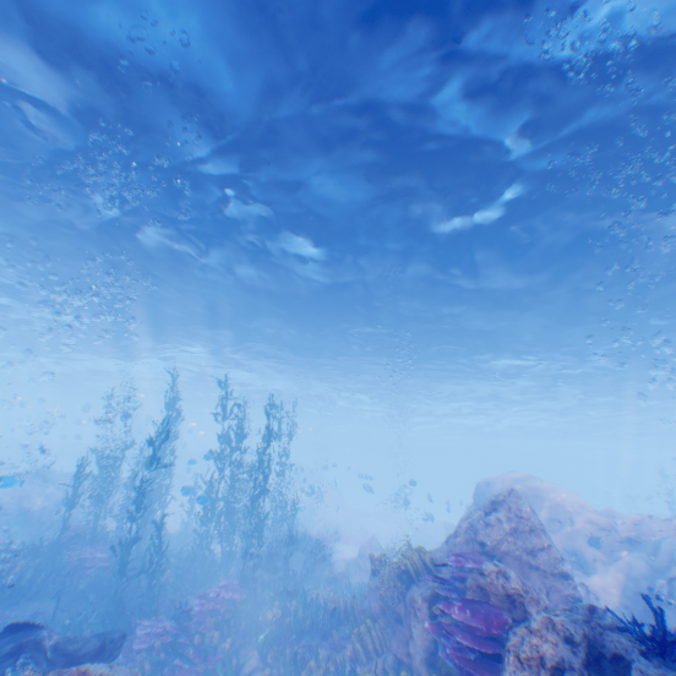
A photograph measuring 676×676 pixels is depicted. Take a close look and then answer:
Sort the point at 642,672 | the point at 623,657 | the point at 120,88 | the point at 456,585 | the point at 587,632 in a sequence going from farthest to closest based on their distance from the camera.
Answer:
the point at 120,88 > the point at 456,585 > the point at 587,632 > the point at 623,657 > the point at 642,672

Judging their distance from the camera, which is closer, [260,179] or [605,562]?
[260,179]

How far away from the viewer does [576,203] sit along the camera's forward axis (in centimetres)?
1171

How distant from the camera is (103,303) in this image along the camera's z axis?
2136 cm

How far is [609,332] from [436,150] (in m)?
15.7

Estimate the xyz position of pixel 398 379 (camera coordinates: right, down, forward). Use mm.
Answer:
(4905, 3386, 32284)

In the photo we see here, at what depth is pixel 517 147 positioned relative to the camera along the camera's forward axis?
32.7ft

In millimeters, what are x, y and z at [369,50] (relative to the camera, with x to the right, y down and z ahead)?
(604, -5710, 7943)

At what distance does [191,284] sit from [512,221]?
1378 cm

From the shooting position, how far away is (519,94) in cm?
865

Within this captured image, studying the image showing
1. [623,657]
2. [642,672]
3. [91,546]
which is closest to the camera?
[642,672]

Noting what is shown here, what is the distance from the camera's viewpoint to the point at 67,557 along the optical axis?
1242cm

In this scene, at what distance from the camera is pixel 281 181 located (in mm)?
11557

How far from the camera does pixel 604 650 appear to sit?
4.41 metres

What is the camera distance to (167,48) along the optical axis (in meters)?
8.08

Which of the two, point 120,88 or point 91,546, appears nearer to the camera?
point 120,88

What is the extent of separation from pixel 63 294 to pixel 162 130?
1507 centimetres

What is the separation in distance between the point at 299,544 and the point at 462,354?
49.1 ft

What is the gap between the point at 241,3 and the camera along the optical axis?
725 cm

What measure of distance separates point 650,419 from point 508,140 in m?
42.2

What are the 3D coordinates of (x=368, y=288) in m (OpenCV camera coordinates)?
(1.30, -2.19, 17.55)

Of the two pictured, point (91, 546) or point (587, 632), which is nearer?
point (587, 632)

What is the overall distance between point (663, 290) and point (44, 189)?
901 inches
